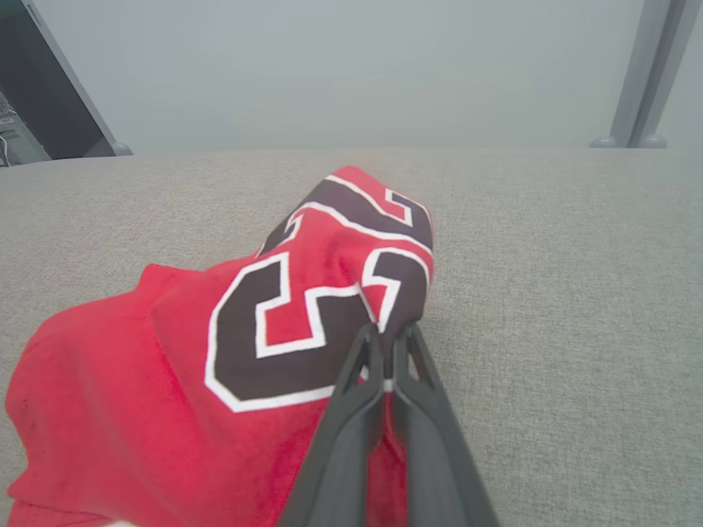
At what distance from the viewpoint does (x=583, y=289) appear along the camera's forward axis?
21.2cm

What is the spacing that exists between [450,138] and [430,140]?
0.034 metres

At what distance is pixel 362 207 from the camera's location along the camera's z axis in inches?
4.96

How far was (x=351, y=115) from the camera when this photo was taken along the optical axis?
705 millimetres

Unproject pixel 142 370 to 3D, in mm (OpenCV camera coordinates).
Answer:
(-75, 39, 143)

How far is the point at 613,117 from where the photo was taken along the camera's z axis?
1.890ft

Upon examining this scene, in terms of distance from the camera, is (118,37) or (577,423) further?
(118,37)

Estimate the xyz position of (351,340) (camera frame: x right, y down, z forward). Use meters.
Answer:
(0.000, 0.020, 0.098)

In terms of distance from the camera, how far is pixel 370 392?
0.075 meters

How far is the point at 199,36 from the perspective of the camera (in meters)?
0.696

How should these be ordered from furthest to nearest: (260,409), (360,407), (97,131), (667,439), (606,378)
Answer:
(97,131) > (606,378) > (667,439) > (260,409) > (360,407)

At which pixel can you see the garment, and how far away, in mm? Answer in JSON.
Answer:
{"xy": [257, 353], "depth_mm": 106}

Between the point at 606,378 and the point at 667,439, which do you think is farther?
the point at 606,378

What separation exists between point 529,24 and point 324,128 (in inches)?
14.29

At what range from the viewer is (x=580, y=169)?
12.48 inches

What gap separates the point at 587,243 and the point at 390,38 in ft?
1.623

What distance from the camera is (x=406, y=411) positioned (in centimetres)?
7.0

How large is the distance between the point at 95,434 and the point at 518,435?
169mm
